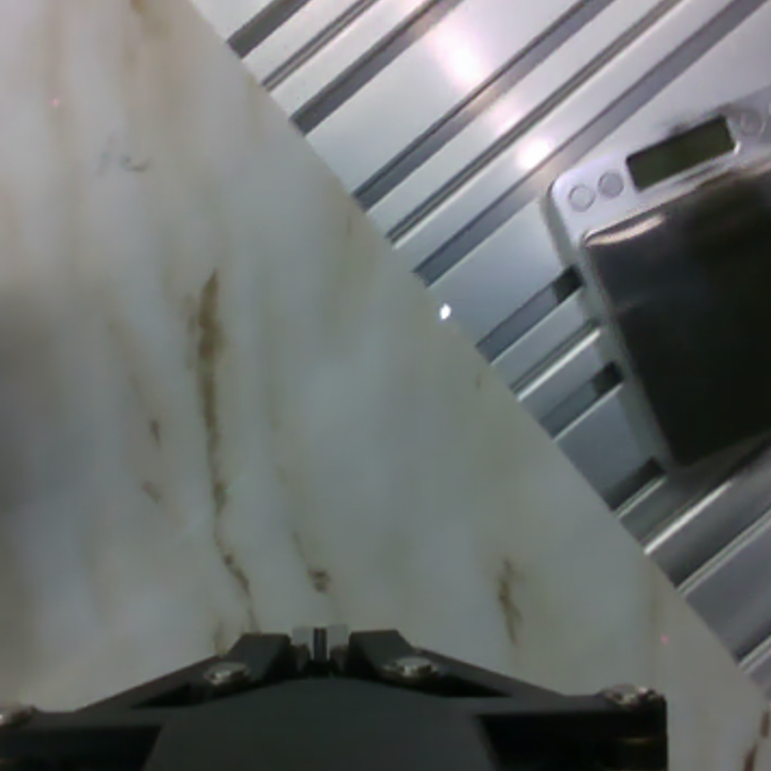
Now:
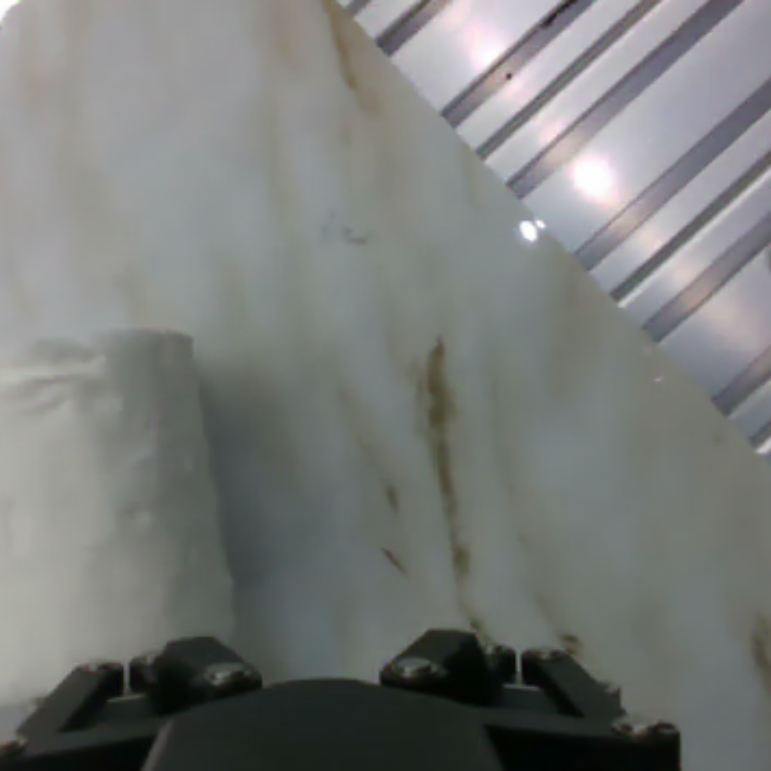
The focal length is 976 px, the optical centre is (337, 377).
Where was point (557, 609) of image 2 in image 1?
[309, 544]
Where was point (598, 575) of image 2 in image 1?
[355, 512]
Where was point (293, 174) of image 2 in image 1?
[74, 103]
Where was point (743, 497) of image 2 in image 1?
[502, 441]
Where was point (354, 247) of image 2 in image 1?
[130, 178]
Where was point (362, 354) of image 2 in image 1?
[133, 283]
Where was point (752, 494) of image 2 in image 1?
[510, 439]
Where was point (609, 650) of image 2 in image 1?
[362, 589]
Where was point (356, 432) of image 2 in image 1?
[123, 359]
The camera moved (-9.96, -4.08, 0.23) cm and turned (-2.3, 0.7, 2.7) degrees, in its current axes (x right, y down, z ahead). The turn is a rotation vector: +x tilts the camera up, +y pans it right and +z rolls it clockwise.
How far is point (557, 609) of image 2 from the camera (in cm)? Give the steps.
Match in image 1: (309, 544)
Lens distortion: small
Without the rotation = (309, 544) rotated by (2.3, -0.7, -2.7) degrees = (304, 505)
Disparity in x = 304 - 557 = -253 px
Pixels from centre = 304 - 337 = -33 px
Depth = (focal length * move right - pixels from centre * move ahead) / disparity = (976 * (-9.96) - (-33) * 0.23) / (-253) = (-9720.96 - (-7.59)) / (-253) = -9713.37 / (-253) = 38.4 cm
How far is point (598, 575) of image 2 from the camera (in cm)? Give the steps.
Match in image 1: (355, 512)
Lens distortion: small
Without the rotation = (355, 512) rotated by (2.3, -0.7, -2.7) degrees = (348, 472)
Disparity in x = 348 - 598 = -250 px
Pixels from centre = 348 - 337 = 11 px
Depth = (focal length * move right - pixels from centre * move ahead) / disparity = (976 * (-9.96) - 11 * 0.23) / (-250) = (-9720.96 - 2.53) / (-250) = -9723.49 / (-250) = 38.9 cm
